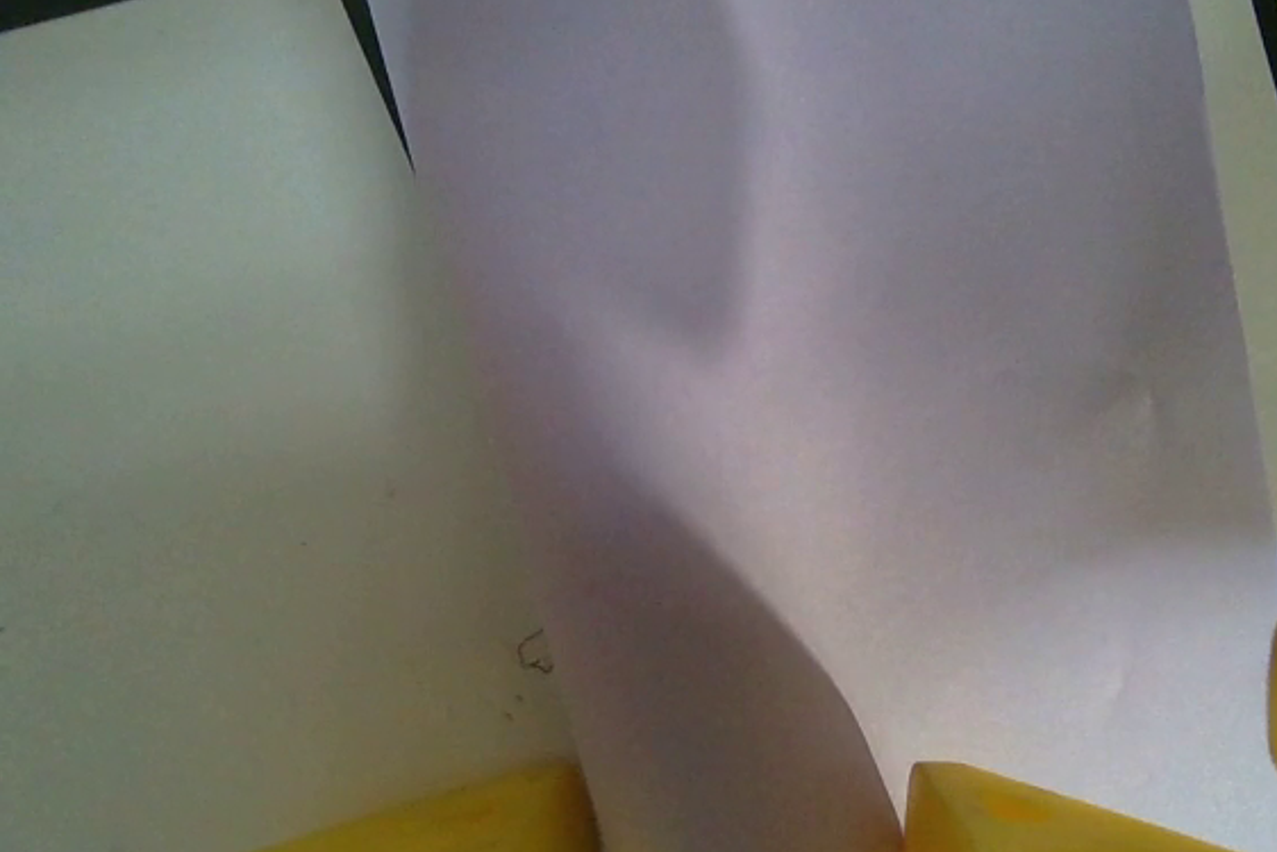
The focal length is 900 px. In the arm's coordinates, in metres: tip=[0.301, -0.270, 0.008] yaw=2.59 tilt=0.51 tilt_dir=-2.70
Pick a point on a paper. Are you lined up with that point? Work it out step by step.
Paper: pixel (832, 232)
Spot straight below the gripper: (734, 805)
Offset right in the image: about 0.011 m
Offset up in the image: about 0.060 m
Image right, in the arm's axes = (cos(yaw), sin(yaw)) = (cos(2.59), sin(2.59)) = (-0.852, 0.524)
Image up, in the arm's axes = (-sin(yaw), cos(yaw)) = (-0.524, -0.852)
Move = offset right * image right + offset up * image up = 0.011 * (-0.852, 0.524) + 0.060 * (-0.524, -0.852) = (-0.041, -0.045) m
Target = tip + move = (0.301, -0.270) + (-0.041, -0.045) = (0.260, -0.315) m
Distance to move = sqrt((-0.041)^2 + (-0.045)^2) = 0.061 m
Lined up (within 0.02 m)? 0.061 >= 0.02, so no
